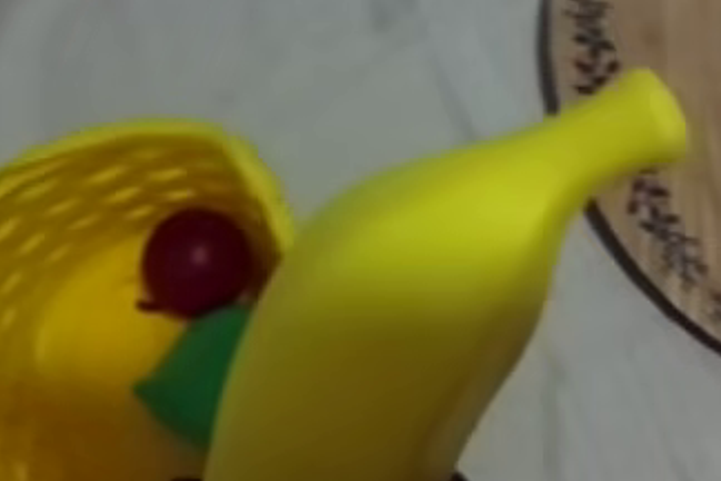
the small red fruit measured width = 56 mm.
